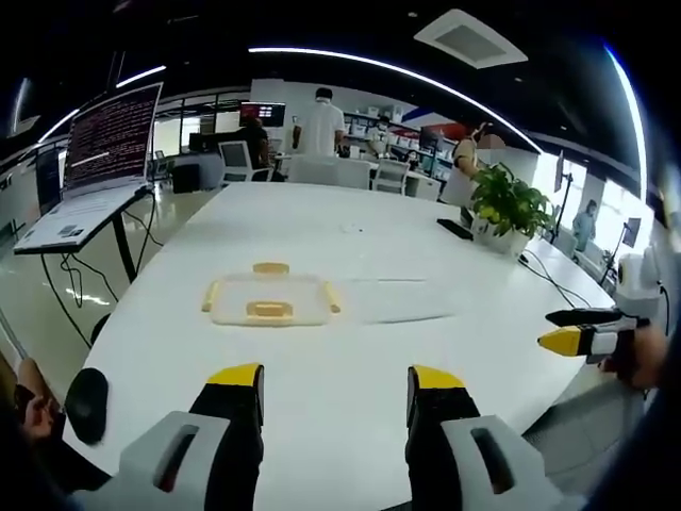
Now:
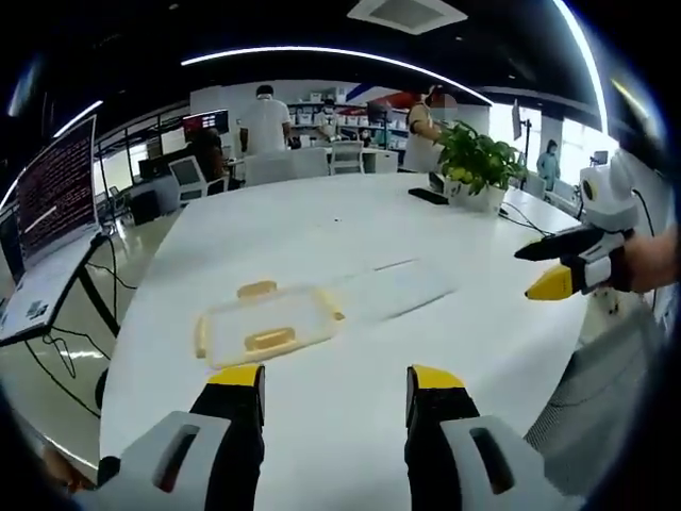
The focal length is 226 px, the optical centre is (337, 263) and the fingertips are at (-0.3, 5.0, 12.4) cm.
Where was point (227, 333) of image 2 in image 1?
[234, 298]
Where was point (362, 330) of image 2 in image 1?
[354, 326]
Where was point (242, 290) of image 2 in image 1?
[257, 266]
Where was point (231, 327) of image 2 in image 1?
[239, 294]
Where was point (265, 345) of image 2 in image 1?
[264, 313]
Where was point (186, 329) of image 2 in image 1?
[199, 287]
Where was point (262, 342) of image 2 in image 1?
[261, 310]
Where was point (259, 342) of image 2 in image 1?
[258, 309]
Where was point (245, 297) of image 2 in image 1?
[258, 273]
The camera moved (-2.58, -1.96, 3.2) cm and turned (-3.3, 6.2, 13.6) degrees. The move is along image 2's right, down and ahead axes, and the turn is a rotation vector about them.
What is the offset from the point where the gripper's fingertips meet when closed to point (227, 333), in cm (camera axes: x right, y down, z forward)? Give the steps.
Match in image 1: (234, 298)
Lens distortion: too large to triangulate
Estimated depth ≈ 26.7 cm
Right of the camera ≈ -14.9 cm
Down from the camera ≈ 9.3 cm
From the fingertips = (right, down, depth) − fingertips = (-14.9, 9.3, 26.7) − (-0.3, 5.0, 12.4) = (-14.6, 4.3, 14.3) cm
Is that point where the fingertips would close? no
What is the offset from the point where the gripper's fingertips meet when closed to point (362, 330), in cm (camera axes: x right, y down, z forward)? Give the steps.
Match in image 1: (354, 326)
Lens distortion: small
Without the rotation = (354, 326) rotated by (3.3, -6.2, -13.6) degrees = (342, 309)
Disparity in y = 309 − 330 = -21 px
Pixels from centre = 309 − 263 = 46 px
Depth = (focal length × move down − pixels from centre × move ahead) / disparity = (226 × (-1.96) − 46 × 3.2) / (-21) = (-442.96 − 147.2) / (-21) = -590.16 / (-21) = 28.1 cm
Right of the camera ≈ 3.1 cm
Down from the camera ≈ 8.6 cm
From the fingertips = (right, down, depth) − fingertips = (3.1, 8.6, 28.1) − (-0.3, 5.0, 12.4) = (3.4, 3.6, 15.7) cm
Is that point where the fingertips would close? no
